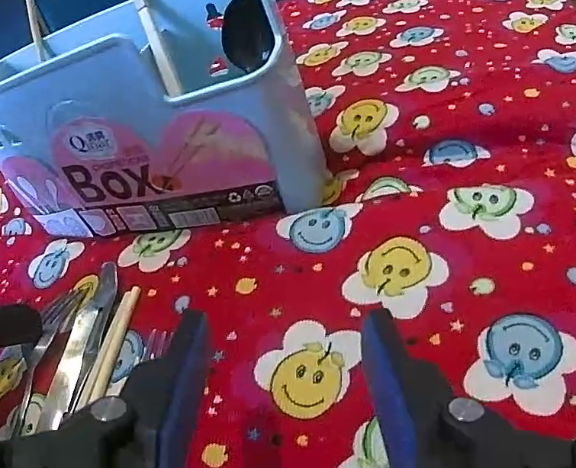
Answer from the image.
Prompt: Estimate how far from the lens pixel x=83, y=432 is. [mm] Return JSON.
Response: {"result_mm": 70}

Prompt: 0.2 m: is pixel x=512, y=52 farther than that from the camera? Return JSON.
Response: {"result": true}

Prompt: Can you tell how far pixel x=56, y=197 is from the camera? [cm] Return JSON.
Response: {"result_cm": 24.2}

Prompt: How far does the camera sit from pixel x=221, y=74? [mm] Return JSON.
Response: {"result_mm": 240}

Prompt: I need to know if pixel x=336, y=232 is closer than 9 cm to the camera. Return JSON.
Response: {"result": false}

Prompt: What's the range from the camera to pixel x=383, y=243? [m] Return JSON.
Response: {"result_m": 0.189}

